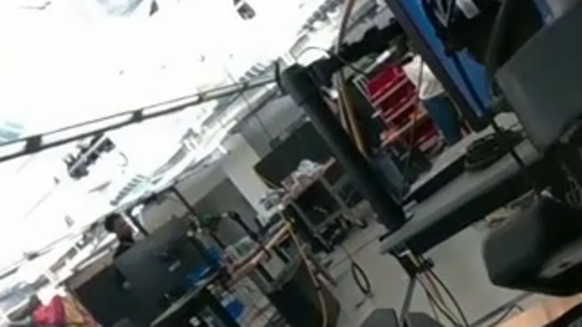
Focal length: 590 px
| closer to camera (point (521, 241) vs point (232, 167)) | point (521, 241) |
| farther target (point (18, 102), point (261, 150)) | point (261, 150) |
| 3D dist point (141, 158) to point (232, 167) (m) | 0.81 |
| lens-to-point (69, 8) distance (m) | 4.29 |
